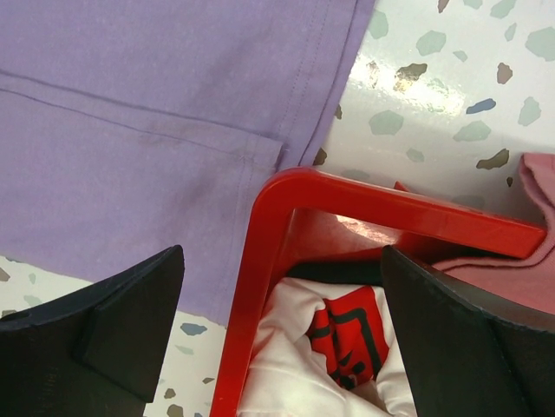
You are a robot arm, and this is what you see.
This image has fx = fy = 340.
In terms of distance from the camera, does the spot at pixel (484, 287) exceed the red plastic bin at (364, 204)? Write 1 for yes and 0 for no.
1
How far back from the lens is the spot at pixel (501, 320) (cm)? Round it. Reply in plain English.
From the viewpoint of this photo, the spot at pixel (501, 320) is 7 centimeters away.
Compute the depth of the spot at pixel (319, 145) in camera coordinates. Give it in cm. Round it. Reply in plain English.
The estimated depth of the spot at pixel (319, 145) from the camera is 20 centimeters.
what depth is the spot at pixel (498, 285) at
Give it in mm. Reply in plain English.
The spot at pixel (498, 285) sits 170 millimeters from the camera.
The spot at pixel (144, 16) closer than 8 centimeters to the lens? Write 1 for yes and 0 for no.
0
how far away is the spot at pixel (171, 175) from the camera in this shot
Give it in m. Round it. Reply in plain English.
The spot at pixel (171, 175) has a depth from the camera of 0.22 meters.
